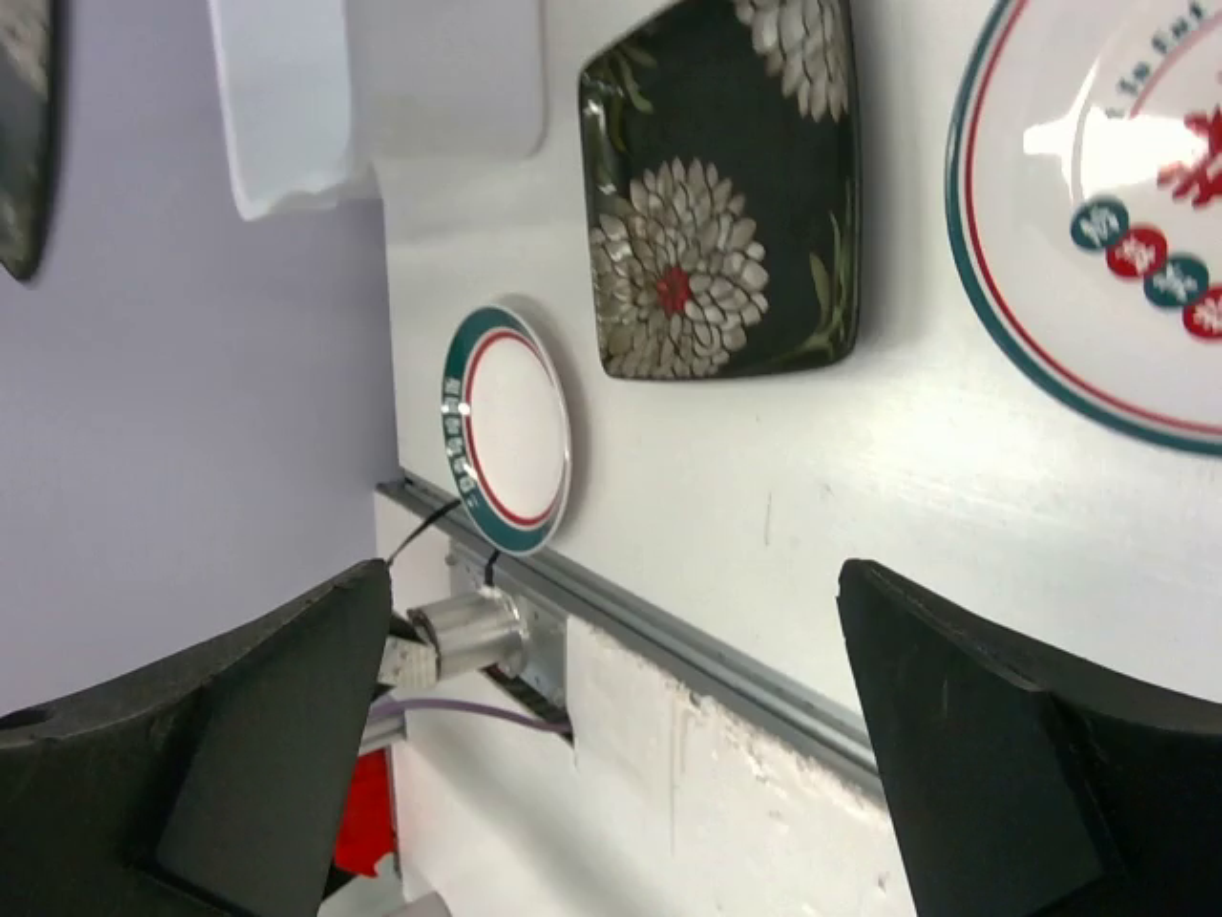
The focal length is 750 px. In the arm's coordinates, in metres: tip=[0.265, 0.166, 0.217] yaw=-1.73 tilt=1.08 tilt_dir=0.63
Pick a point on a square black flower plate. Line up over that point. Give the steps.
Square black flower plate: at (718, 115)
Going straight down, the gripper lands at: (1084, 459)
Offset right in the image ≈ -0.178 m
Offset up in the image ≈ 0.159 m
Image right, in the arm's axes = (cos(yaw), sin(yaw)) = (cos(-1.73), sin(-1.73)) = (-0.159, -0.987)
Image up, in the arm's axes = (-sin(yaw), cos(yaw)) = (0.987, -0.159)
Move = offset right × image right + offset up × image up = -0.178 × (-0.159, -0.987) + 0.159 × (0.987, -0.159) = (0.185, 0.150) m
New position = tip + move = (0.265, 0.166) + (0.185, 0.150) = (0.450, 0.316) m
Distance to move = √(0.185² + 0.150²) = 0.238 m
Lined up to begin with (within 0.02 m)? 0.238 ≥ 0.02, so no
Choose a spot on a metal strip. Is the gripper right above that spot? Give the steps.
Metal strip: at (816, 726)
Going straight down, the gripper lands at: (1084, 459)
Offset right in the image ≈ -0.122 m
Offset up in the image ≈ -0.164 m
Image right, in the arm's axes = (cos(yaw), sin(yaw)) = (cos(-1.73), sin(-1.73)) = (-0.159, -0.987)
Image up, in the arm's axes = (-sin(yaw), cos(yaw)) = (0.987, -0.159)
Move = offset right × image right + offset up × image up = -0.122 × (-0.159, -0.987) + (-0.164) × (0.987, -0.159) = (-0.142, 0.146) m
New position = tip + move = (0.265, 0.166) + (-0.142, 0.146) = (0.123, 0.312) m
Distance to move = √((-0.142)² + 0.146²) = 0.204 m
Lined up (within 0.02 m)? 0.204 ≥ 0.02, so no
